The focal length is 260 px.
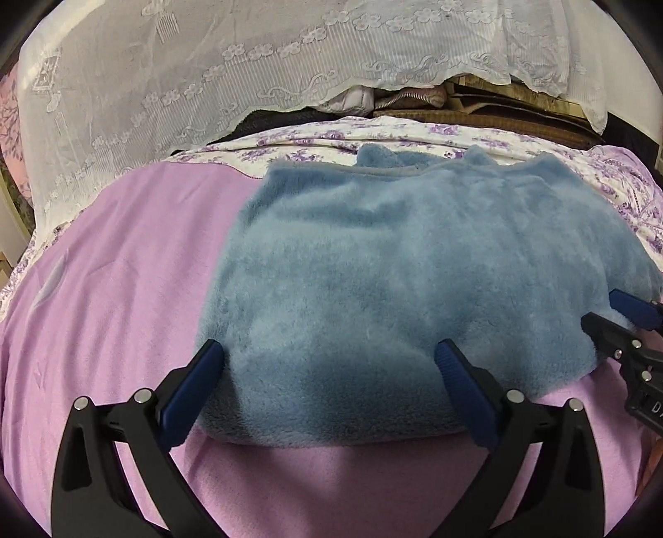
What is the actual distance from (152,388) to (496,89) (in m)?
0.700

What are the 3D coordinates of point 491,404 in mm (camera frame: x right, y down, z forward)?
(53, 43, 62)

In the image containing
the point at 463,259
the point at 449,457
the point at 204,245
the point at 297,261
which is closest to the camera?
the point at 449,457

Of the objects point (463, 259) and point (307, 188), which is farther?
point (307, 188)

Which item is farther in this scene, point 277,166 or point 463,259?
point 277,166

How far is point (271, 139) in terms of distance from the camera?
1.179ft

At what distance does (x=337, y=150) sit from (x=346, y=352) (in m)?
0.284

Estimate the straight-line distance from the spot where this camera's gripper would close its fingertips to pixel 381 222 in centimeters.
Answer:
7.9

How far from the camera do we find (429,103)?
1.372 ft

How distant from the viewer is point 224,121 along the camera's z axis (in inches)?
18.38

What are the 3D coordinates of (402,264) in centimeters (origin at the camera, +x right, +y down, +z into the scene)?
(3.9, -0.4, 13.0)

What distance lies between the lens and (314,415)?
9.1 cm

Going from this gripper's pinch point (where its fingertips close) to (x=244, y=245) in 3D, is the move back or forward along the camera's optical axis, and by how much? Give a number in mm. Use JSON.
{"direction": "forward", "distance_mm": 26}

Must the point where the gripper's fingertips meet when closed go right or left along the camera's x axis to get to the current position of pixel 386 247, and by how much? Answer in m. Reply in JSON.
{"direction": "right", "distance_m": 0.033}

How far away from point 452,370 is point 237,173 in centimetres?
33.6

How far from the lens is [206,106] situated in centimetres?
43.4

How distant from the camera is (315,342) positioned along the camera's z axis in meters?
0.105

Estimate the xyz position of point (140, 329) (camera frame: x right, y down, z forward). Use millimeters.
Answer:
(-144, 44, 153)

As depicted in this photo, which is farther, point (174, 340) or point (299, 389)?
point (174, 340)

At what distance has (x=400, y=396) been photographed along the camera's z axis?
0.089 meters

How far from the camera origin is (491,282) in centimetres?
10.5

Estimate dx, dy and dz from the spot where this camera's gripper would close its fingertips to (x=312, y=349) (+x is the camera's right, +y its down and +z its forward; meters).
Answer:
(-0.006, -0.002, -0.028)

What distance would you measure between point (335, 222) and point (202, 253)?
123 mm

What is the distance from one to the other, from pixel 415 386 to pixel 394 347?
19 millimetres

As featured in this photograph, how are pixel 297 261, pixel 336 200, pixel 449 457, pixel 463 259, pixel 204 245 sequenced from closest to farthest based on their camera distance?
pixel 449 457, pixel 463 259, pixel 297 261, pixel 336 200, pixel 204 245

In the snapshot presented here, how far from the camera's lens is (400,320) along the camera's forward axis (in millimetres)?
110

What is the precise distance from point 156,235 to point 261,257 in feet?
0.604
